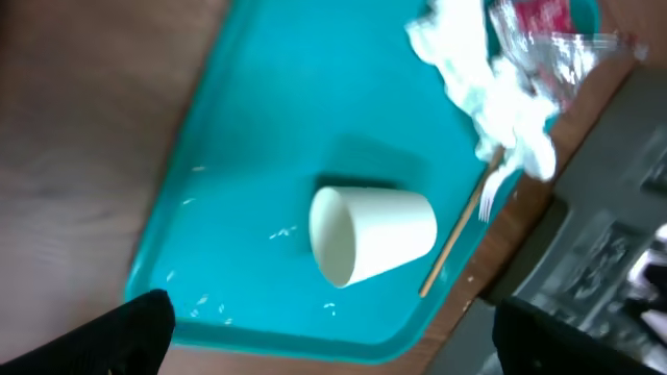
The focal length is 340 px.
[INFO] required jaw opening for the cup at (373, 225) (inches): 2.6
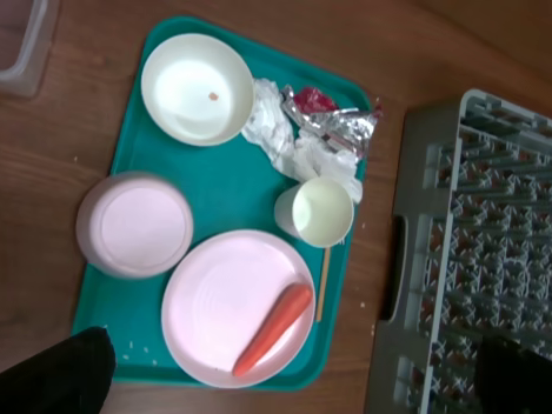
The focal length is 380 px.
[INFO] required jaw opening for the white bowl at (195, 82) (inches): 4.7
